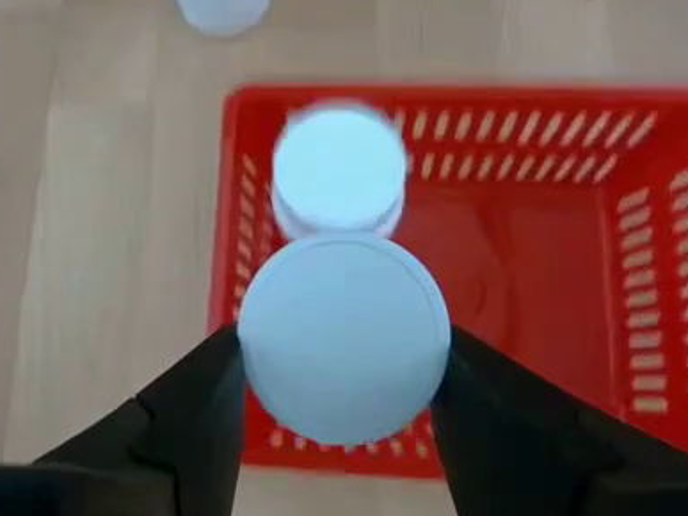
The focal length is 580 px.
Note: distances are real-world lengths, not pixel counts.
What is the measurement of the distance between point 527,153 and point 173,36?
0.482ft

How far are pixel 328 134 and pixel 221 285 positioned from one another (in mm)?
50

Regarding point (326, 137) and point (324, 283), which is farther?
point (326, 137)

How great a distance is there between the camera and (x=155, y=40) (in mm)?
231

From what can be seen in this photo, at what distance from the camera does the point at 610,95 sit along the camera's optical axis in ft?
0.595

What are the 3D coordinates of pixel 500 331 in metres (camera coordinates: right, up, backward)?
(0.055, -0.026, -0.215)

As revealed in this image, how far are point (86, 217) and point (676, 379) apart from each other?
20.9 cm

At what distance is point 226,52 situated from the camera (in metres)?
0.232

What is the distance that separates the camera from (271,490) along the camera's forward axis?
0.654 ft

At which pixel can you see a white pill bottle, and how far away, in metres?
(344,338), 0.094 metres

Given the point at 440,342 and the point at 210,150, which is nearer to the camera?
the point at 440,342

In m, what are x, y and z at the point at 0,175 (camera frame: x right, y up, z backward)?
(-0.139, 0.033, -0.215)

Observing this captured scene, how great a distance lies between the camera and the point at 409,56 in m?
0.236

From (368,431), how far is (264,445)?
0.231 ft

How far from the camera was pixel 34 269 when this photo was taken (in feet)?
0.684

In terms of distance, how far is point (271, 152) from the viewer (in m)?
0.183

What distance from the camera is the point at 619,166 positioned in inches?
8.31

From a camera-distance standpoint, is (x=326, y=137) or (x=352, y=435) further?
(x=326, y=137)
